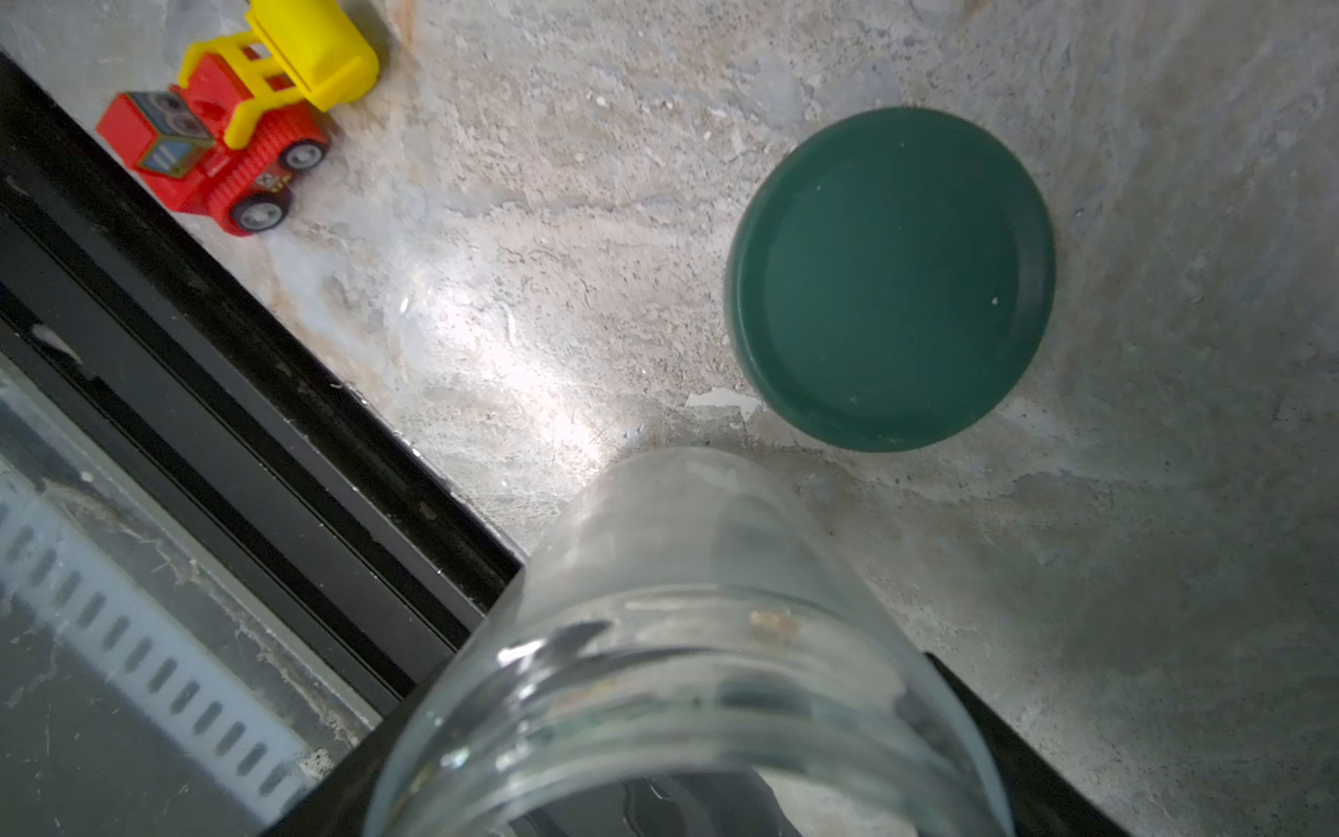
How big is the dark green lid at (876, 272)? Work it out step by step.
True span ≈ 8.5 cm
Edge pixels: (747, 207), (1034, 351)
Apparent span = √((1034 − 747)² + (351 − 207)²) = 321 px
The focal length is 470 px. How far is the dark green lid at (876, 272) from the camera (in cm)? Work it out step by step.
Distance from the camera = focal length × true span ÷ apparent span = 470 × 8.5 ÷ 321 = 12.4 cm
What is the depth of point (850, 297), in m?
0.128
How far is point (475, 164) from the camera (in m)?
0.143
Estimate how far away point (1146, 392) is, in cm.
14.1
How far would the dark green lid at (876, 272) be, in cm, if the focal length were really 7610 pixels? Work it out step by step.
Distance from the camera = focal length × true span ÷ apparent span = 7610 × 8.5 ÷ 321 = 201.5 cm
